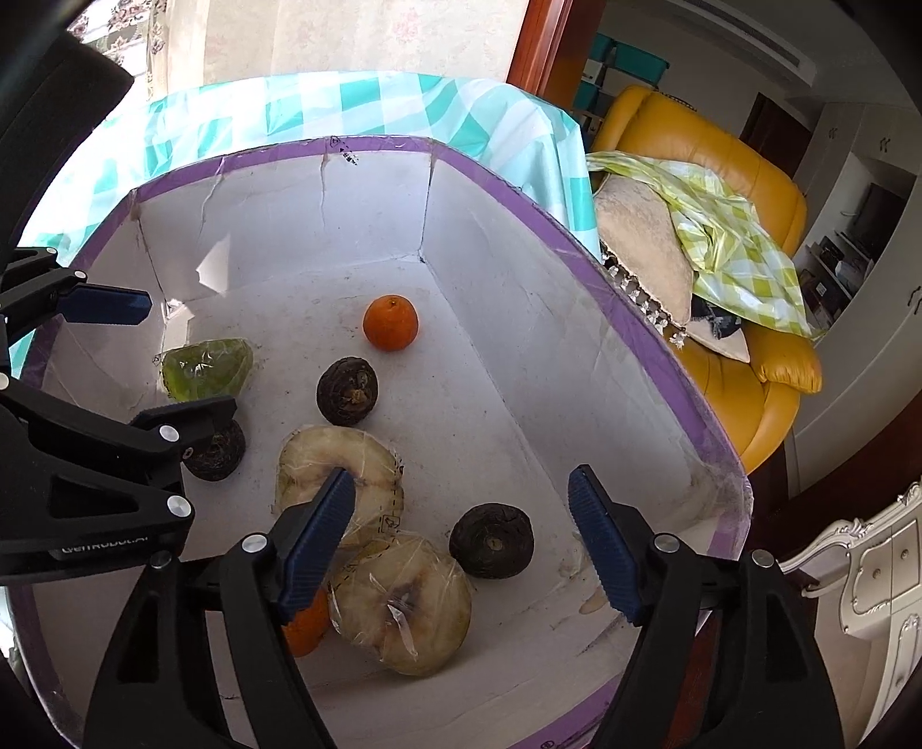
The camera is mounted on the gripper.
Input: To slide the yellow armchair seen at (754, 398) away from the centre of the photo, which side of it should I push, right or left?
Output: Left.
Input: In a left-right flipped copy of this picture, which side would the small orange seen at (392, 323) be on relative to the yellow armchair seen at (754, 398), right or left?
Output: Right.
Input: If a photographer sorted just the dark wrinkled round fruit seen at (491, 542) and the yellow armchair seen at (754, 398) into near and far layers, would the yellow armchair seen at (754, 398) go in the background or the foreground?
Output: The background.
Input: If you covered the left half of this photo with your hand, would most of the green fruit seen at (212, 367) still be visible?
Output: No.
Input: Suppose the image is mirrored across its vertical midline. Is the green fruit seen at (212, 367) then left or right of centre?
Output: Right.
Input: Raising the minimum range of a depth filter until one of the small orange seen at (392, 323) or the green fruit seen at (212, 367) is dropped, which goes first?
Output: The green fruit.
